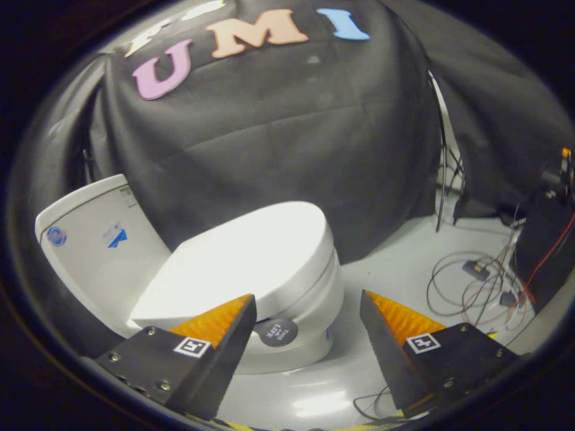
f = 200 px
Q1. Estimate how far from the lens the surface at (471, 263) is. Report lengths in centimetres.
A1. 53.3 cm.

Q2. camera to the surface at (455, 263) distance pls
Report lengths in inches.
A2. 23.2 in.

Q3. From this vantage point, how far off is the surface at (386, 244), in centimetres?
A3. 89.7 cm.

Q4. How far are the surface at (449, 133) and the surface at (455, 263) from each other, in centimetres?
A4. 76.0 cm.

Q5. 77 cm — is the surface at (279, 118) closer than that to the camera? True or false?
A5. True.

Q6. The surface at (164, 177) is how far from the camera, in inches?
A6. 27.1 in.

